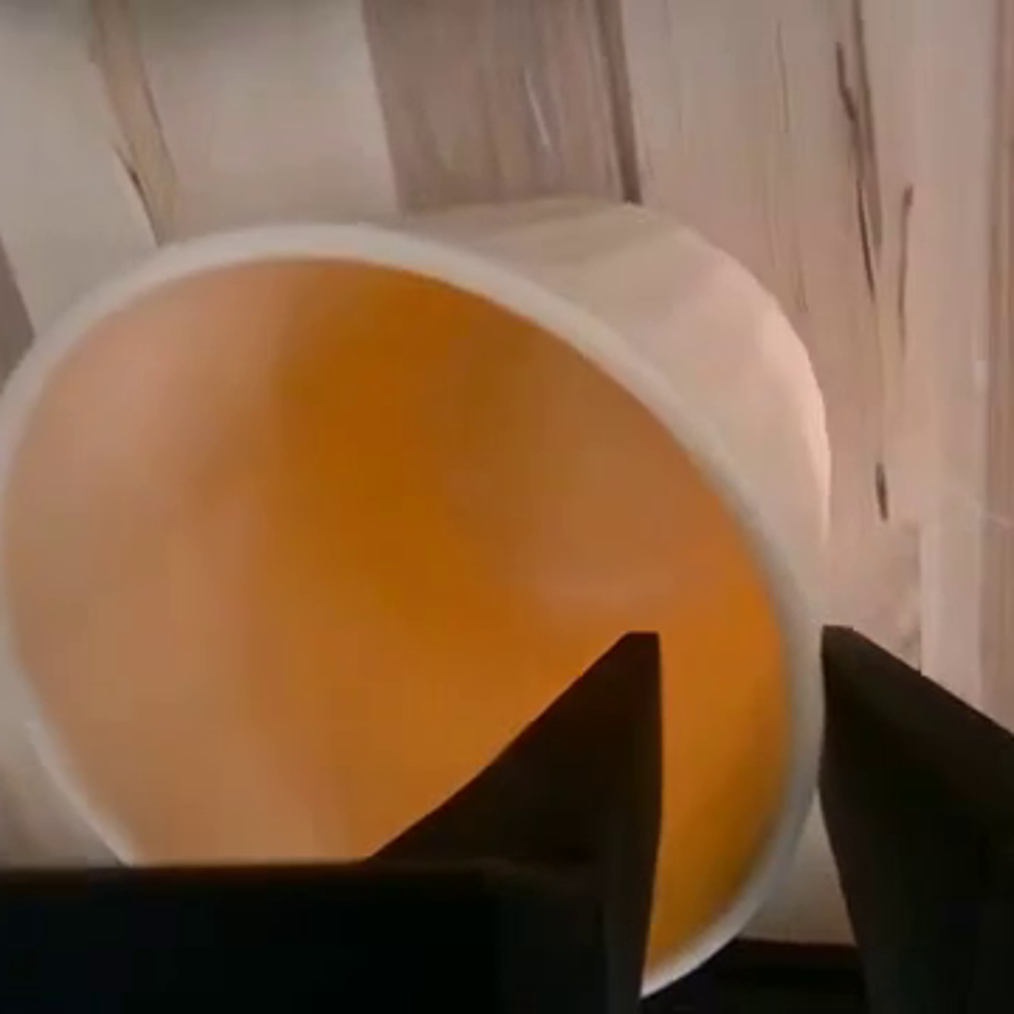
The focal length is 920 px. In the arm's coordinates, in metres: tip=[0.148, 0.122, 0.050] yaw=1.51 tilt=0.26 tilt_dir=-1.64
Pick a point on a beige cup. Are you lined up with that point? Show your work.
Beige cup: at (392, 454)
Where the gripper would land: (794, 496)
Offset right in the image ≈ -0.064 m
Offset up in the image ≈ 0.011 m
Image right, in the arm's axes = (cos(yaw), sin(yaw)) = (cos(1.51), sin(1.51)) = (0.061, 0.998)
Image up, in the arm's axes = (-sin(yaw), cos(yaw)) = (-0.998, 0.061)
Move = offset right × image right + offset up × image up = -0.064 × (0.061, 0.998) + 0.011 × (-0.998, 0.061) = (-0.015, -0.063) m
New position = tip + move = (0.148, 0.122) + (-0.015, -0.063) = (0.133, 0.059) m
Distance to move = √((-0.015)² + (-0.063)²) = 0.065 m
Lined up (within 0.02 m)? 0.065 ≥ 0.02, so no
